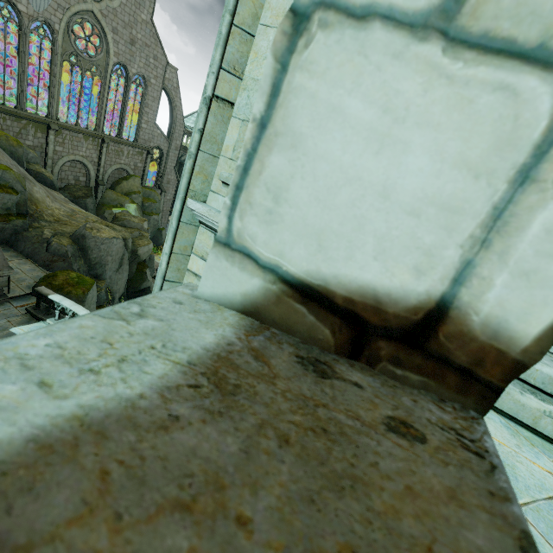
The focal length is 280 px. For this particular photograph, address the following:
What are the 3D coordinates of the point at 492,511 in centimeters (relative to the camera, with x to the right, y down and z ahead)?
(22, 24, 29)

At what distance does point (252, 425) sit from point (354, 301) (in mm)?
267

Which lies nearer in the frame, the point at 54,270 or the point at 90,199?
the point at 54,270

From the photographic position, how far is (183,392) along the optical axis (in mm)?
350

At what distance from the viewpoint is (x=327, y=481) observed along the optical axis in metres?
0.28

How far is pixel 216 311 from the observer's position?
1.90 feet

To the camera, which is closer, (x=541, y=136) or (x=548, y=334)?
(x=541, y=136)

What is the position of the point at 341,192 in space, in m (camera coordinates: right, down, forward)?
(0.11, -0.14, 0.46)

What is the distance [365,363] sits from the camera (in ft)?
1.66

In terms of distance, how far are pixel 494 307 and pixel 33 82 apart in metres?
58.5

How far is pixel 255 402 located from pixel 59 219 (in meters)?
25.0

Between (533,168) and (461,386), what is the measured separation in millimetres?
337

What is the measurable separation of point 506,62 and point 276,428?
0.54 metres

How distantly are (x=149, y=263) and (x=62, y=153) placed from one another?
43.4 feet

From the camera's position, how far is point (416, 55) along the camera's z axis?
15.3 inches

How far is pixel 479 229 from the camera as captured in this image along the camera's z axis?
0.40 meters

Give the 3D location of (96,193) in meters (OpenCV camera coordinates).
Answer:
(-19.77, -9.06, 30.34)

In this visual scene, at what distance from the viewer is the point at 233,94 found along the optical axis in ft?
10.6

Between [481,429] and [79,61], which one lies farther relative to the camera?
[79,61]

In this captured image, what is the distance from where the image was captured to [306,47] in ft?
1.44

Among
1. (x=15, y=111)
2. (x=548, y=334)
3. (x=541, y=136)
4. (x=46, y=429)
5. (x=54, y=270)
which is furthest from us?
(x=15, y=111)

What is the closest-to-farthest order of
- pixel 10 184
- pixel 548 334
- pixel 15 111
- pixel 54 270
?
1. pixel 548 334
2. pixel 54 270
3. pixel 10 184
4. pixel 15 111

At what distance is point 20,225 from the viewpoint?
16391 mm
